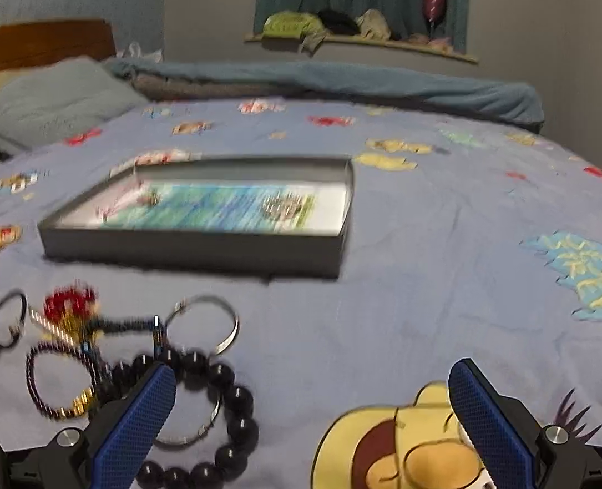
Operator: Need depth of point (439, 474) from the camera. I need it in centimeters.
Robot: About 11 centimeters
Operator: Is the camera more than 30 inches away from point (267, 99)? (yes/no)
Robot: Yes
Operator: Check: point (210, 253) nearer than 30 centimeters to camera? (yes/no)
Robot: Yes
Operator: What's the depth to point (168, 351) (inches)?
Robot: About 6 inches
